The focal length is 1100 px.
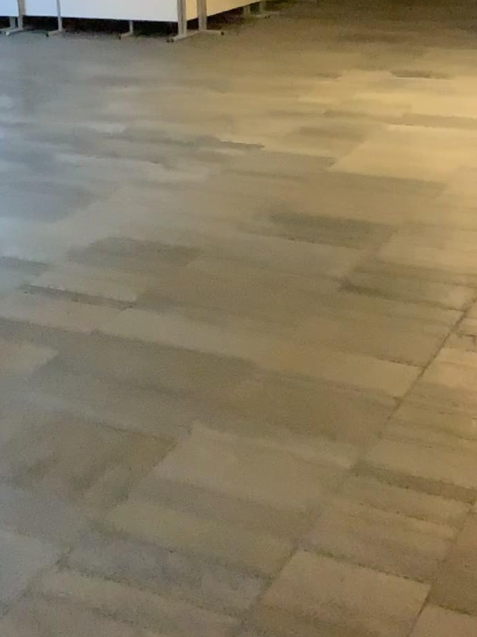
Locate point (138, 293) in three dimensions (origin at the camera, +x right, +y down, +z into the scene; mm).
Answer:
(-346, -86, 3796)

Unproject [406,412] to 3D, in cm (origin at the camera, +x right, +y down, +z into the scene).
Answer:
(45, 25, 300)

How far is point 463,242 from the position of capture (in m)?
4.24

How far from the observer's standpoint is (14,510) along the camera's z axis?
8.45 feet

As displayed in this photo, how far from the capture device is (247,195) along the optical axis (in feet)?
15.7

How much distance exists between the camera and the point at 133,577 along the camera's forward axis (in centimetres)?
234

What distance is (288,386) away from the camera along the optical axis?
3.15 metres

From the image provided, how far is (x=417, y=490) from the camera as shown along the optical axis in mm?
2638

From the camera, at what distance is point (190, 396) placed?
122 inches

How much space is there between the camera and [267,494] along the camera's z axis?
2632 mm

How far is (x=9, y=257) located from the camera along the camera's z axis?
4.13 m

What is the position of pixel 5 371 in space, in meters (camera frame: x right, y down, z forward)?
(-0.70, 0.16, 3.25)
